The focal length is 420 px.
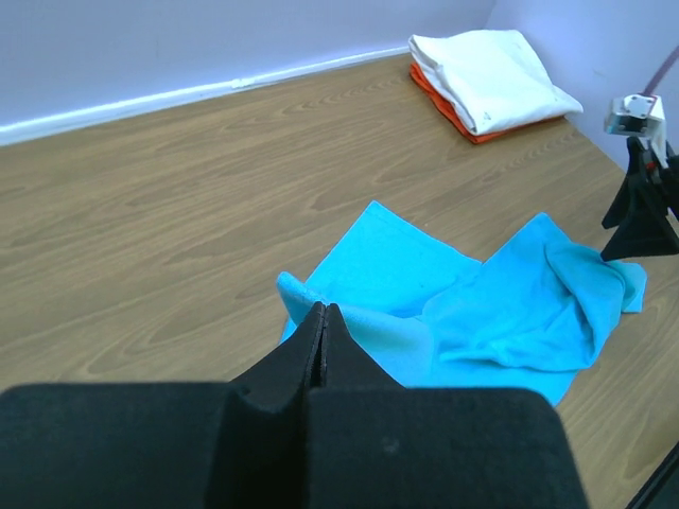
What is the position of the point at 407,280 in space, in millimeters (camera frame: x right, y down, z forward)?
(80, 25, 507)

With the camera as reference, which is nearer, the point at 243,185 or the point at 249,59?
the point at 243,185

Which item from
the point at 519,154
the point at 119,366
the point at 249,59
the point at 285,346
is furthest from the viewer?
the point at 519,154

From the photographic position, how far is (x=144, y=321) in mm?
418

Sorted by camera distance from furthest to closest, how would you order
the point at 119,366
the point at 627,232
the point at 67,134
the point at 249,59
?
the point at 249,59 → the point at 67,134 → the point at 627,232 → the point at 119,366

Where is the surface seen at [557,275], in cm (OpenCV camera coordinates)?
(29.2, 2.1, 56.0)

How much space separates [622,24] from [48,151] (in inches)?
34.50

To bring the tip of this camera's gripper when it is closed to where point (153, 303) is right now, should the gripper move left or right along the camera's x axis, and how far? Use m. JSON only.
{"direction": "left", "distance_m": 0.190}

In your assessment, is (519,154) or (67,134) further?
(519,154)

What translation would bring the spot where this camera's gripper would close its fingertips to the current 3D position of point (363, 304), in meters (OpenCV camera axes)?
(0.030, 0.033, 0.327)

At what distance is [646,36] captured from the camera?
25.95 inches

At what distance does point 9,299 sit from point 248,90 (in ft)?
1.363

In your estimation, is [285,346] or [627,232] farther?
[627,232]

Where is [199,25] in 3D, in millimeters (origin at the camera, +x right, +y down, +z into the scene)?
(-188, -309, 543)

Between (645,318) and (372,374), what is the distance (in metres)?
0.627

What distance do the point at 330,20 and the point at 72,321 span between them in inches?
22.12

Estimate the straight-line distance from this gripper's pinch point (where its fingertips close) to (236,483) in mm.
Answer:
110

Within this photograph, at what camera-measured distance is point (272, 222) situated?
1.682 ft

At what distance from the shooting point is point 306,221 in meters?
0.524

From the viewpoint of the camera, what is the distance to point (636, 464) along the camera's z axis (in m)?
0.448

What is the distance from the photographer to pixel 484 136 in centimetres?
66.1

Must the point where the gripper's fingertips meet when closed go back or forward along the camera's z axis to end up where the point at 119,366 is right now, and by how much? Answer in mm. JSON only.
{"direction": "forward", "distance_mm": 242}

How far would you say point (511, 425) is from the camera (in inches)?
1.24

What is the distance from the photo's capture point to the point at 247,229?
19.67 inches

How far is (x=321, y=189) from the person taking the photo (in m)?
0.556

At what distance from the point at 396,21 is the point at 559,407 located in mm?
666

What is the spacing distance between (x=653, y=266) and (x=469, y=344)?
358 millimetres
